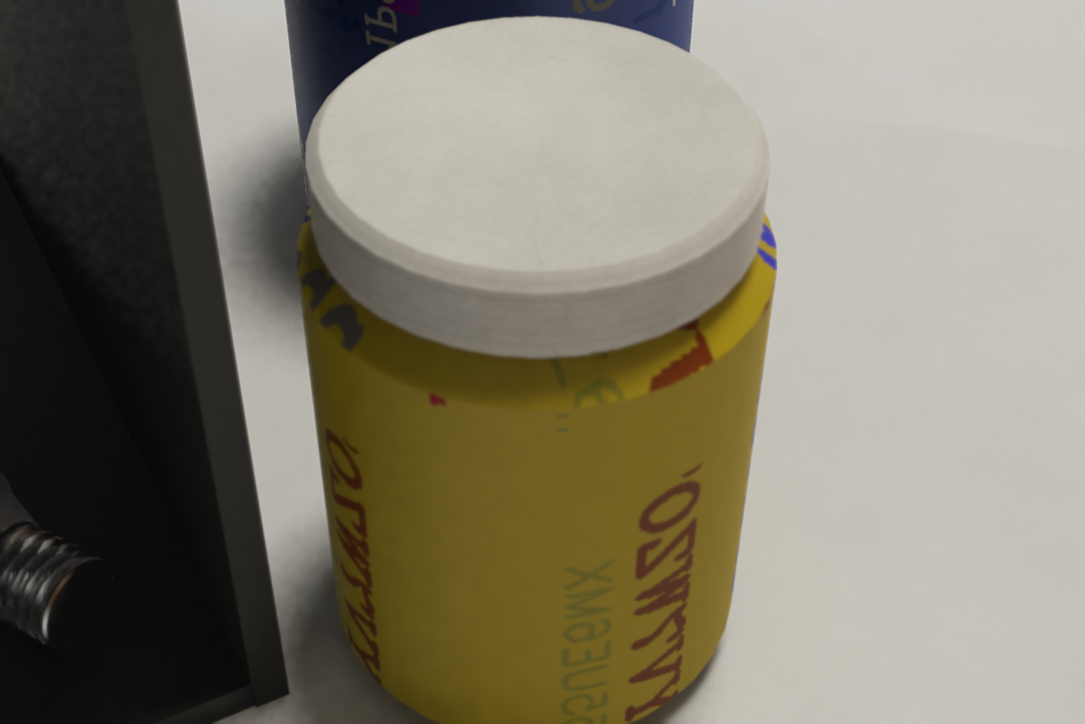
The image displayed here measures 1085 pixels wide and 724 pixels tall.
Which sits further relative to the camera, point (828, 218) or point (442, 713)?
point (828, 218)

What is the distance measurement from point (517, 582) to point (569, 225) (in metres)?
0.06

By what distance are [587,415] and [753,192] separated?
0.125ft

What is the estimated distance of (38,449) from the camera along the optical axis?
0.32 meters

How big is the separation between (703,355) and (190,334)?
0.232 ft

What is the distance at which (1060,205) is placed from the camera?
0.39 meters

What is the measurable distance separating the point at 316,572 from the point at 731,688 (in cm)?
8.0

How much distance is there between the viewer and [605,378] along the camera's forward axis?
22.2 cm

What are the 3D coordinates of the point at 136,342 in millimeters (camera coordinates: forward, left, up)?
(273, 67, 3)

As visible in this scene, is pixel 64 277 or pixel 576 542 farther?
pixel 64 277

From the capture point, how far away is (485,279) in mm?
211

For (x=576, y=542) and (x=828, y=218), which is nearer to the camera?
(x=576, y=542)

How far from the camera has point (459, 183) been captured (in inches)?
8.82

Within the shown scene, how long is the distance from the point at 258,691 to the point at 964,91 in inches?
9.81

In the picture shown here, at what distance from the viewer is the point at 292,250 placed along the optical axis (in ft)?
1.24

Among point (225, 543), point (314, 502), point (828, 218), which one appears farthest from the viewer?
point (828, 218)

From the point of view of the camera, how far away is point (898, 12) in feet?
1.50

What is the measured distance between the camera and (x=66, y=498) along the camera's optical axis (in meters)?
0.31

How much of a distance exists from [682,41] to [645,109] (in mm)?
110

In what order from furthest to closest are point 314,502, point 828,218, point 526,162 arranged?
1. point 828,218
2. point 314,502
3. point 526,162

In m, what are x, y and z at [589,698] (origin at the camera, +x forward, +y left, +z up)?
(0.267, -0.008, -0.055)

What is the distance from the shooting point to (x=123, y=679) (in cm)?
28.2

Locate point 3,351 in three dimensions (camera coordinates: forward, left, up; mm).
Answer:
(342, 112, 2)
